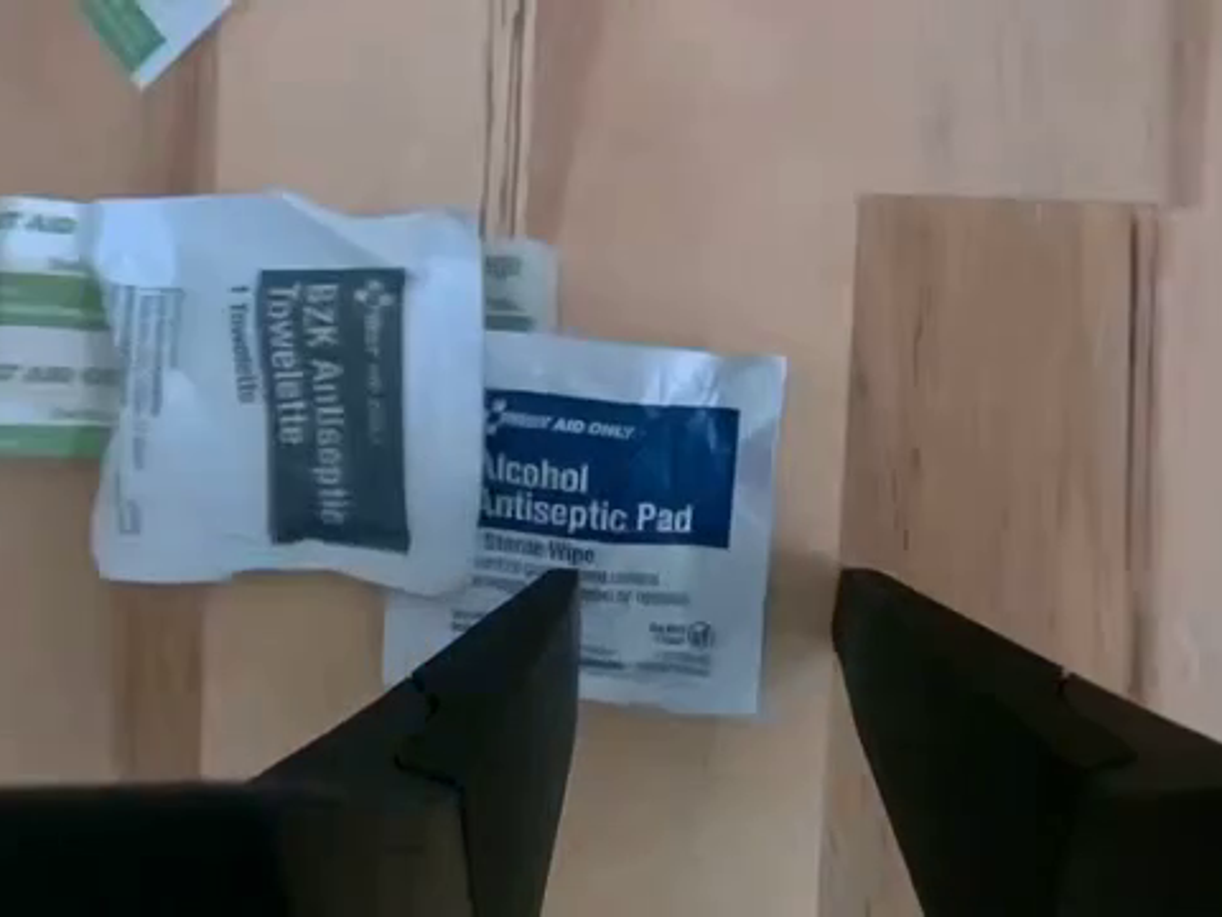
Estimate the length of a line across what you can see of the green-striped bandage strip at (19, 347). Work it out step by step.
Actual span: about 3.5 cm
Opposite edges: (19, 197), (19, 454)
Span in pixels = 454 - 197 = 257 px
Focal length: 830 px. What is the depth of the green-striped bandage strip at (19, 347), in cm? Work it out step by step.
Distance from the camera = focal length * actual span / span in pixels = 830 * 3.5 / 257 = 11.3 cm
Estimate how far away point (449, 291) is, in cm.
10.4
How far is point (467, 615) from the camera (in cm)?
11.0
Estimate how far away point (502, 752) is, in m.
0.068
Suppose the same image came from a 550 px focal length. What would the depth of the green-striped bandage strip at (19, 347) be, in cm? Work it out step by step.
Distance from the camera = focal length * actual span / span in pixels = 550 * 3.5 / 257 = 7.5 cm
